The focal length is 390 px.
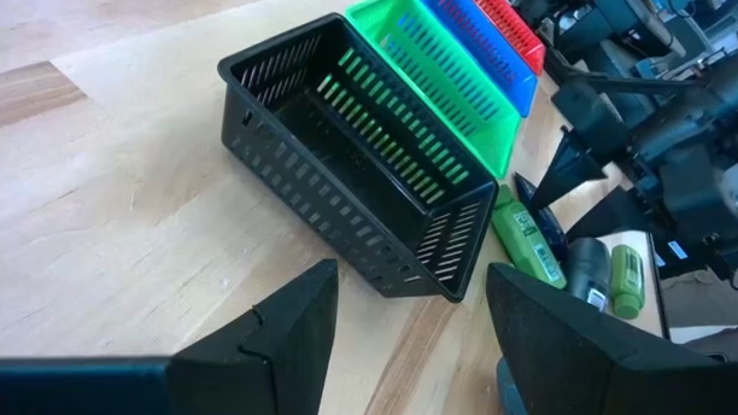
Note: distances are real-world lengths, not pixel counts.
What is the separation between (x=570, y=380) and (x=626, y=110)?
959mm

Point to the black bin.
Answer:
[350,180]

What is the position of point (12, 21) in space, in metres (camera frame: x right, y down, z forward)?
(-0.163, -0.085, 0.182)

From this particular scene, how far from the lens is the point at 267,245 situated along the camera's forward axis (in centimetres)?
21.3

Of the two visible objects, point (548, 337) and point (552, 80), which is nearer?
point (548, 337)

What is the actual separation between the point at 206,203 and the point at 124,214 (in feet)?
0.12

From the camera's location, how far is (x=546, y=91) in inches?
24.75

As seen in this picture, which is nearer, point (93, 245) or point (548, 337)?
point (548, 337)

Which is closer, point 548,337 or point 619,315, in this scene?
point 548,337

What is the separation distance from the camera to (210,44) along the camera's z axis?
253 mm

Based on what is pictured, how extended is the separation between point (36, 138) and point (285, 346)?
17.7cm

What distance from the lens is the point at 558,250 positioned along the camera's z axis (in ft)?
1.13

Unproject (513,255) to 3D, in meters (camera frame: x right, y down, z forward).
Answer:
(0.119, 0.039, 0.320)

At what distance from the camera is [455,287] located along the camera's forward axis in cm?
20.2

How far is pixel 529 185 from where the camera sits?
392 millimetres

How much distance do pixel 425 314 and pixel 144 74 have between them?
0.707 ft

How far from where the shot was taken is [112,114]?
196mm

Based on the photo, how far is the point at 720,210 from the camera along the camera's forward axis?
25.4cm
